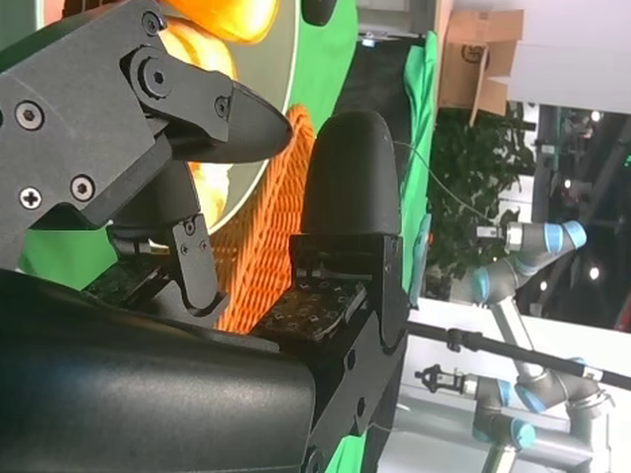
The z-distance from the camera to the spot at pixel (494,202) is 5.09m.
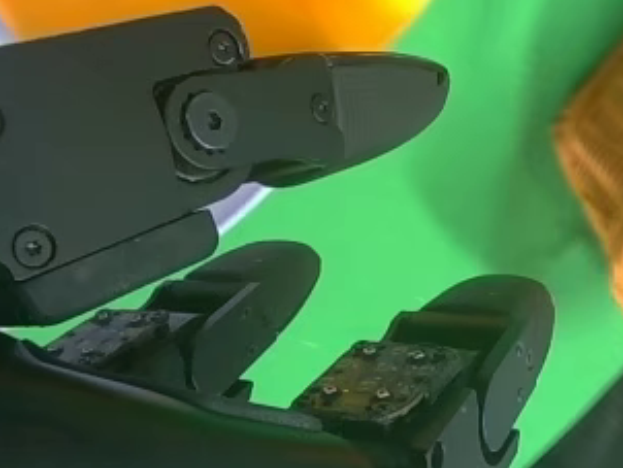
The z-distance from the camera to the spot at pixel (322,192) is 0.30m.
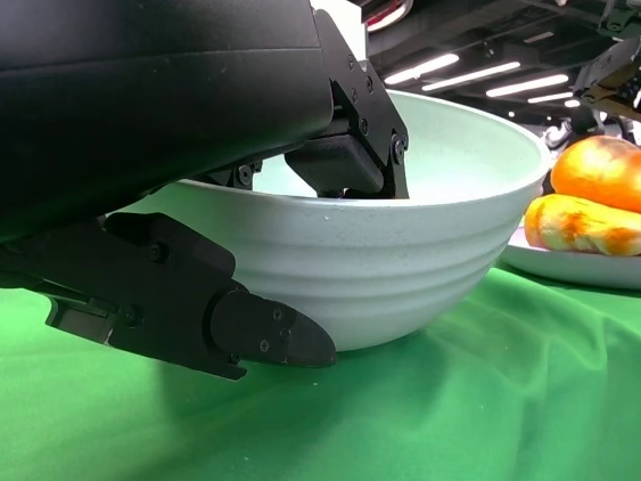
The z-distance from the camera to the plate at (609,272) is 0.28m.
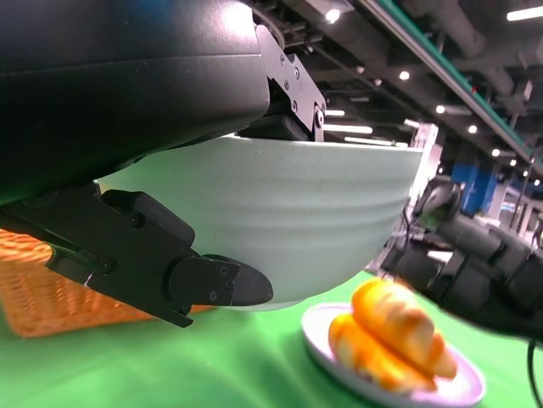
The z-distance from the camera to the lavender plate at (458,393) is 0.31m.
